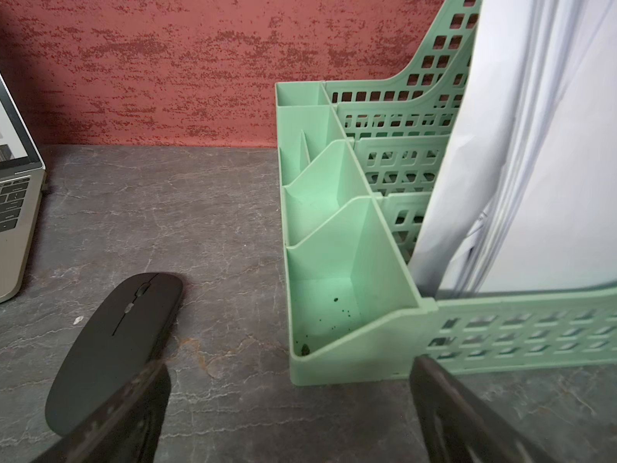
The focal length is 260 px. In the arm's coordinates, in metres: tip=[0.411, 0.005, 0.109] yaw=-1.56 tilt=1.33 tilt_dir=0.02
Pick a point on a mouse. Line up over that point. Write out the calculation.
Mouse: at (122, 338)
Going straight down, the gripper lands at: (292, 444)
Offset right in the image ≈ -0.124 m
Offset up in the image ≈ 0.054 m
Image right, in the arm's axes = (cos(yaw), sin(yaw)) = (cos(-1.56), sin(-1.56)) = (0.011, -1.000)
Image up, in the arm's axes = (-sin(yaw), cos(yaw)) = (1.000, 0.011)
Move = offset right * image right + offset up * image up = -0.124 * (0.011, -1.000) + 0.054 * (1.000, 0.011) = (0.053, 0.125) m
New position = tip + move = (0.411, 0.005) + (0.053, 0.125) = (0.464, 0.130) m
Distance to move = sqrt(0.053^2 + 0.125^2) = 0.136 m
Lined up to begin with (within 0.02 m)? 0.136 >= 0.02, so no
